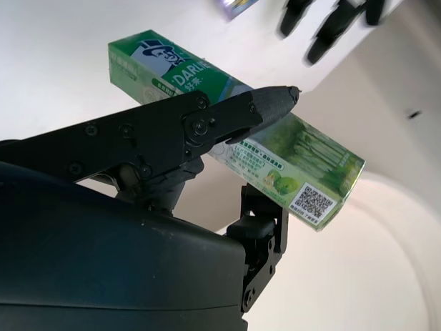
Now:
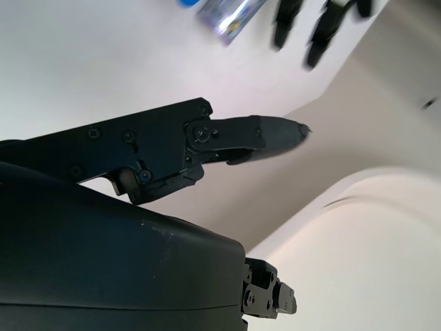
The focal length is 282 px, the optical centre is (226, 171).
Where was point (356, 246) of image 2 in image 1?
[320, 241]
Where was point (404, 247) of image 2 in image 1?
[364, 249]
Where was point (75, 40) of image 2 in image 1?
out of view
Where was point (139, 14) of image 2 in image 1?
out of view
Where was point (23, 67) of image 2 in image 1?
out of view
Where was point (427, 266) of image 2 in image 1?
[379, 268]
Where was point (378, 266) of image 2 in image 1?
[336, 262]
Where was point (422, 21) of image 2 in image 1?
[426, 32]
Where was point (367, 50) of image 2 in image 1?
[369, 51]
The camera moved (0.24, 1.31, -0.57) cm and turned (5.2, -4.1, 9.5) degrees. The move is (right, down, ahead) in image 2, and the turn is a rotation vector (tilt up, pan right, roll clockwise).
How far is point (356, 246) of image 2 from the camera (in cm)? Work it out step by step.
Same point in image 1: (320, 241)
Lens distortion: small
Corrected for the turn = (320, 241) rotated by (-5.2, 4.1, -9.5) degrees = (359, 252)
Parallax in y = 252 - 246 = 6 px, too small to triangulate
Depth by eye: about 71.7 cm
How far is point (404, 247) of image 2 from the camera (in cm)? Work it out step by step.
Same point in image 1: (364, 249)
Lens distortion: small
Corrected for the turn = (364, 249) rotated by (-5.2, 4.1, -9.5) degrees = (408, 253)
Parallax in y = 253 - 247 = 6 px, too small to triangulate
Depth by eye: about 72.4 cm
